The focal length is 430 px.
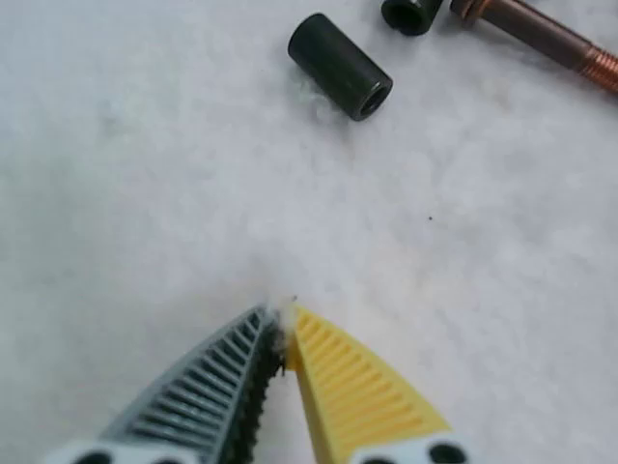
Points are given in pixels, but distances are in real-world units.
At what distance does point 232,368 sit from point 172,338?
0.05 m

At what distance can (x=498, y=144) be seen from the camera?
14.5cm

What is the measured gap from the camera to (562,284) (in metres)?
0.14

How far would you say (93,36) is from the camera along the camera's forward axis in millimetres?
169

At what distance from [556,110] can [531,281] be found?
2.29 inches

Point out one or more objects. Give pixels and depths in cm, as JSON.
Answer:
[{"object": "sleeve", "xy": [341, 65], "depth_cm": 14.1}, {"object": "bolt", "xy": [550, 38], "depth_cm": 14.3}]

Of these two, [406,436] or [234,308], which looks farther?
[234,308]

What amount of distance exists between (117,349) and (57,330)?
0.02 meters

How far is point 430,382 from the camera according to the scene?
133 millimetres

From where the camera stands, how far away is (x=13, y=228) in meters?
0.16

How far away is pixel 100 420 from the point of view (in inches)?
5.52

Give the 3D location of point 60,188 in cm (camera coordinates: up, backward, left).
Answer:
(1.6, -15.8, 9.0)

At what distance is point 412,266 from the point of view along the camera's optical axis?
0.460 ft

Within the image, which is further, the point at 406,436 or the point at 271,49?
the point at 271,49

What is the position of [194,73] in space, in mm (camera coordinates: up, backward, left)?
(59, -161, 42)

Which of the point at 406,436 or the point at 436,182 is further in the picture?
the point at 436,182

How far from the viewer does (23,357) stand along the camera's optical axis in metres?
0.15

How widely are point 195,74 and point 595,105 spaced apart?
0.14 metres
